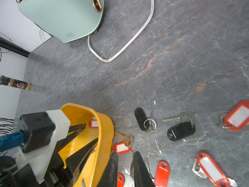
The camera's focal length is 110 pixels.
| gripper advance to level with the brass-looking key at (x=127, y=140) | 11 cm. |
| distance, fingertips to the keys at (x=181, y=130) | 14 cm. |
